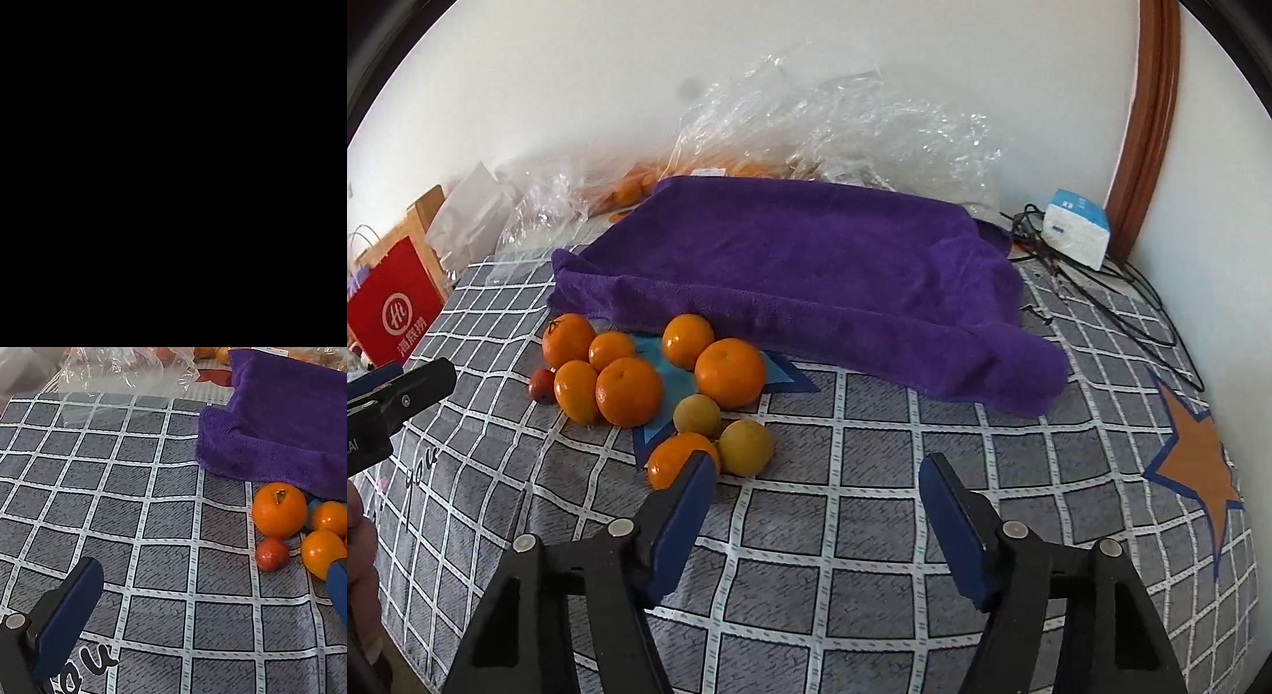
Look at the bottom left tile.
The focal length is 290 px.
Side to side, the width of the small red fruit near x=271, y=554 is about 24 millimeters.
The vector from the small red fruit near x=271, y=554 to the purple towel near x=337, y=431 has a length of 195 millimeters.
The camera sees the small red fruit near x=271, y=554 at a depth of 187 millimeters.
